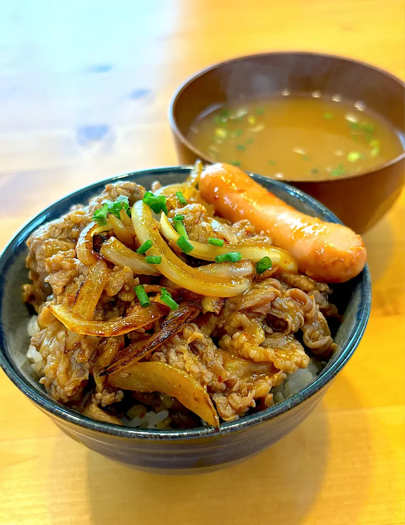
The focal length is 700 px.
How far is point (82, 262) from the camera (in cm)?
25.6
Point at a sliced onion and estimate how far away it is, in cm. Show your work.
Location: (242, 249)
Endpoints: (161, 232), (295, 262)
Size in pixels = sqrt((295 - 161)^2 + (262 - 232)^2) = 137 px
Real size: about 5.1 cm
Distance from the camera = focal length * real size / size in pixels = 700 * 5.1 / 137 = 26.1 cm
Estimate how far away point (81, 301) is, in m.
0.246
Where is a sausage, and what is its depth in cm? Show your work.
Location: (286, 225)
Endpoints: (202, 174), (360, 270)
Size in pixels = sqrt((360 - 202)^2 + (270 - 174)^2) = 185 px
Real size: about 7.3 cm
Distance from the camera = focal length * real size / size in pixels = 700 * 7.3 / 185 = 27.6 cm
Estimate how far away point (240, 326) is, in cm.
25.2
